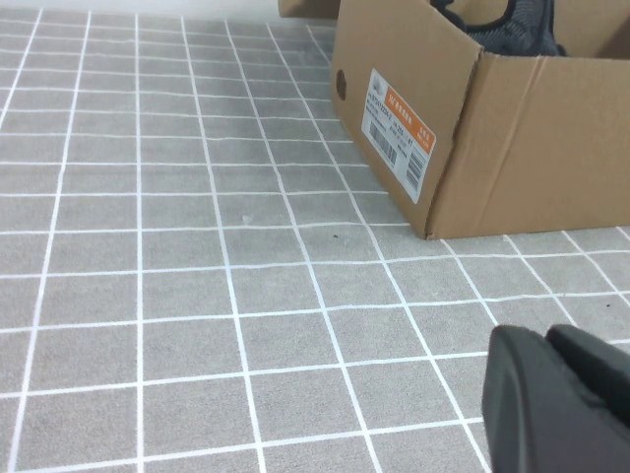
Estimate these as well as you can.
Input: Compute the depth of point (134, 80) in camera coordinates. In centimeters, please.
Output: ~52.8 cm
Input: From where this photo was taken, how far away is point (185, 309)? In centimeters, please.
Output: ~31.1 cm
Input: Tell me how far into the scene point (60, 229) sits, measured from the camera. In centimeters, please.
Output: ~35.1 cm
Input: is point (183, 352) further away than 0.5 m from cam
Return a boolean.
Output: False
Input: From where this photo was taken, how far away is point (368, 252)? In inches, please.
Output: ~14.6 in
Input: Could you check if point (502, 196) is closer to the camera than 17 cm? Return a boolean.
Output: False
